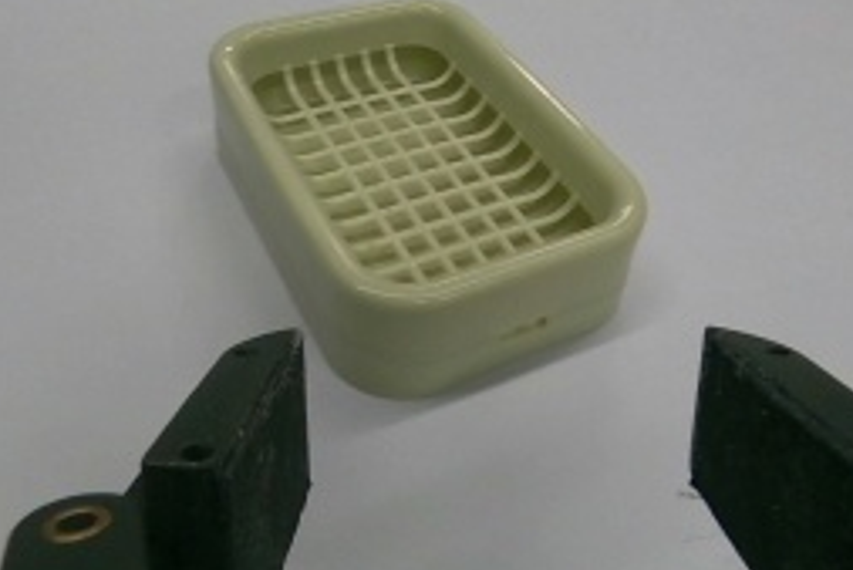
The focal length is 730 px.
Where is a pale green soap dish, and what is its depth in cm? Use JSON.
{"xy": [446, 210], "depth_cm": 19.6}
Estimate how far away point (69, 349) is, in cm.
17.9
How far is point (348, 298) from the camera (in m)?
0.16
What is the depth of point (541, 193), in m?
0.20
